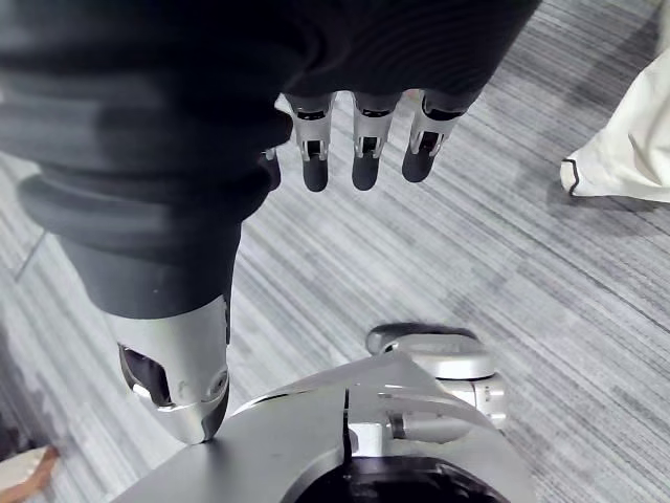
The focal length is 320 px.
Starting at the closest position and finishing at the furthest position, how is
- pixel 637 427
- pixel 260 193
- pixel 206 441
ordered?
pixel 260 193, pixel 206 441, pixel 637 427

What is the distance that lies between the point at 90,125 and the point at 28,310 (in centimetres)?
115.7

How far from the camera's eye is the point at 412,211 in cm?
59.2

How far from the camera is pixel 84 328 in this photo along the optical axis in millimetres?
801

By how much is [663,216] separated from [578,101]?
0.230 metres

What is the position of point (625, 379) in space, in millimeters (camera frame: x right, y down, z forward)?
(458, 181, 477)

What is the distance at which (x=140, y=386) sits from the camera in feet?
0.249

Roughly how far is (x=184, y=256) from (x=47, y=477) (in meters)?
1.151

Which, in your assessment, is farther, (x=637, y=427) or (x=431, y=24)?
(x=637, y=427)

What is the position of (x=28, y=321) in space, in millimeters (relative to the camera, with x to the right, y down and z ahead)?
(-831, 163, 862)

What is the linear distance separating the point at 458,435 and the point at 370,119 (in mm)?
154

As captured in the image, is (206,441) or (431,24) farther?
(206,441)

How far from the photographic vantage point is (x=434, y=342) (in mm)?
512

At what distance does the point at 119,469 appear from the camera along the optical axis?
72.5cm

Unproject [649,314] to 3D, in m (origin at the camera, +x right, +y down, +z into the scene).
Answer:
(0.495, 0.081, 0.477)

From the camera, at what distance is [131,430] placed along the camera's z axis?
72.6cm

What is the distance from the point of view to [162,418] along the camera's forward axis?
8.2cm

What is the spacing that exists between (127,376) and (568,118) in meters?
0.704

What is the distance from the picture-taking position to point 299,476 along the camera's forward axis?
0.311 feet

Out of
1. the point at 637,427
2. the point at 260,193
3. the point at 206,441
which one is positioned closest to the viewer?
the point at 260,193

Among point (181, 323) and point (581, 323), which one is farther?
point (581, 323)

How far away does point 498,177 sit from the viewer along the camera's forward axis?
55.6cm

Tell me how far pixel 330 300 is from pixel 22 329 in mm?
901
